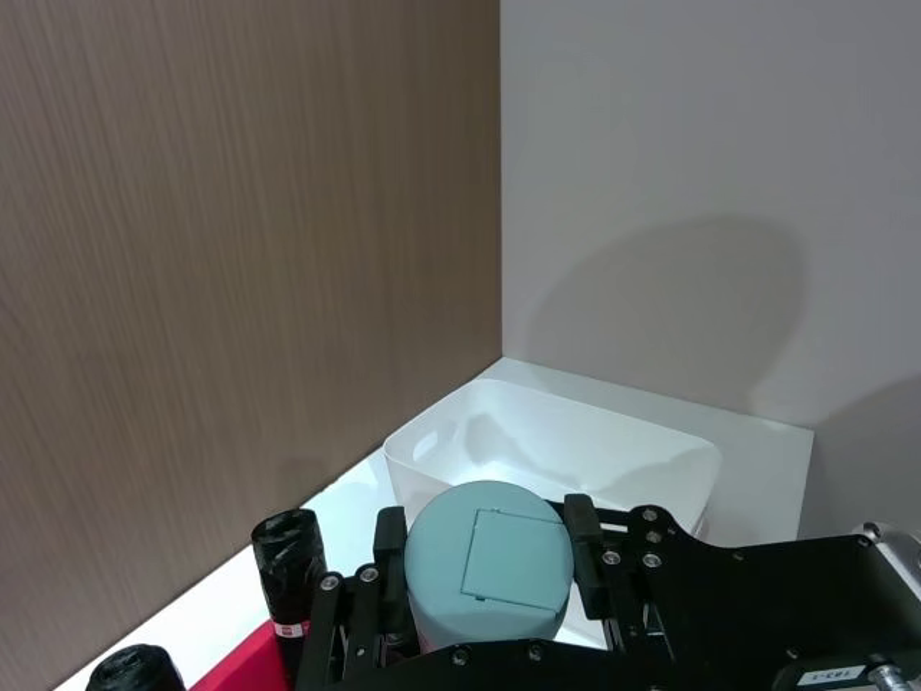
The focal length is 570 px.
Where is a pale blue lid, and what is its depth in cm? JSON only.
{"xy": [487, 546], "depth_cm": 16.6}
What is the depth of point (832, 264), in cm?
68.0
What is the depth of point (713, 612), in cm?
19.3
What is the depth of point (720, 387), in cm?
81.2
